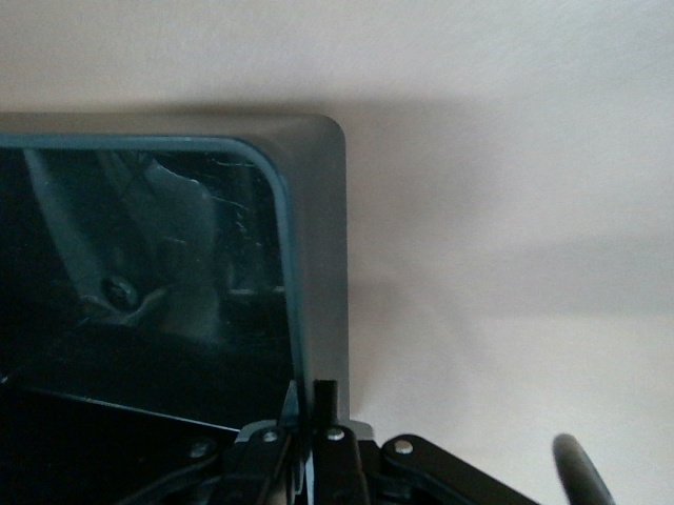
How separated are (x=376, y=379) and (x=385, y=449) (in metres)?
0.157

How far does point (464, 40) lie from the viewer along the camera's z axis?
172 mm

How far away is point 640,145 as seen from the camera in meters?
0.176

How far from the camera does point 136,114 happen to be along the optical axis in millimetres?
205

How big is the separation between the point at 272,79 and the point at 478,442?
0.255 meters

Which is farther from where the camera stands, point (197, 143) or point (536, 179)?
point (536, 179)

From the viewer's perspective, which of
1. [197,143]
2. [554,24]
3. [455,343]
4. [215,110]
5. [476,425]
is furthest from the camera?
[476,425]

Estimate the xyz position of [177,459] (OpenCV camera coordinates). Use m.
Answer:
(-0.042, 0.054, 0.106)

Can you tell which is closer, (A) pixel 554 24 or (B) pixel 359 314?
(A) pixel 554 24

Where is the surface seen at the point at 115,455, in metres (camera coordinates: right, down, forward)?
(-0.149, 0.134, 0.269)

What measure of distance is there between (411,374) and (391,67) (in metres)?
0.177

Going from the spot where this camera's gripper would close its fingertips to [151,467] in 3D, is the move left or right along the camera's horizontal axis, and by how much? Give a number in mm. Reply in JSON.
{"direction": "left", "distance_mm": 37}

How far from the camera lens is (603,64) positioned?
0.544 ft

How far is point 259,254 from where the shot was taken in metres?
0.233

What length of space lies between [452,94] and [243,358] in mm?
199

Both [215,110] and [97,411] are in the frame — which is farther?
[97,411]

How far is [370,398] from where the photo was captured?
0.891ft

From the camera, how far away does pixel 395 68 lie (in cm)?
18.3

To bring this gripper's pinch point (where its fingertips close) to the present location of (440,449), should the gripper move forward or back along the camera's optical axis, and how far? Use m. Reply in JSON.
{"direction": "back", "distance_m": 0.055}

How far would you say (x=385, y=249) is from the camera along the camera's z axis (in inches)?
8.77

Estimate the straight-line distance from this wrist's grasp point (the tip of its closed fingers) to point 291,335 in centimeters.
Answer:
5.2

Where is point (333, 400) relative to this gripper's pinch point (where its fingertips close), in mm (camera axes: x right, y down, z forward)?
(9, -9, -22)

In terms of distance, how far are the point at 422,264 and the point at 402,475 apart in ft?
0.435

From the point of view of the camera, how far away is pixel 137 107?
21.5 centimetres

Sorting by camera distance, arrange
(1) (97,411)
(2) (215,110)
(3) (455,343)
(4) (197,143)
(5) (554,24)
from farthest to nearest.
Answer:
(1) (97,411), (3) (455,343), (2) (215,110), (5) (554,24), (4) (197,143)

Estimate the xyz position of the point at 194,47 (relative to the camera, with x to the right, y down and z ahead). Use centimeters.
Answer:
(-7.1, -10.0, 19.6)

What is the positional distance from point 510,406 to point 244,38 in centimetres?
25.5
